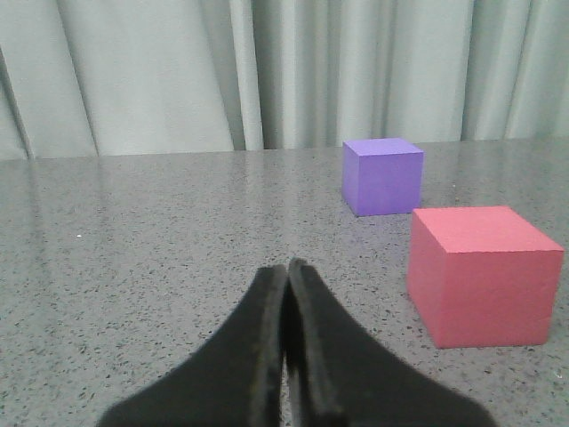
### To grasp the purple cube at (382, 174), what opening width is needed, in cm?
7.9 cm

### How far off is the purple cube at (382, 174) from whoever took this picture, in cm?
40.0 cm

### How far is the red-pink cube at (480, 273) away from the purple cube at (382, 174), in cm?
18.5 cm

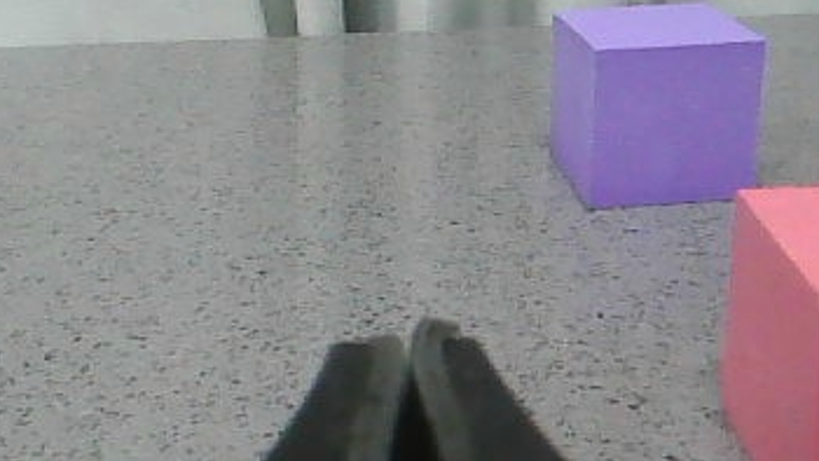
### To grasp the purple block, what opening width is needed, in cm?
8.1 cm

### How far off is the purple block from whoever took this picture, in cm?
40.0 cm

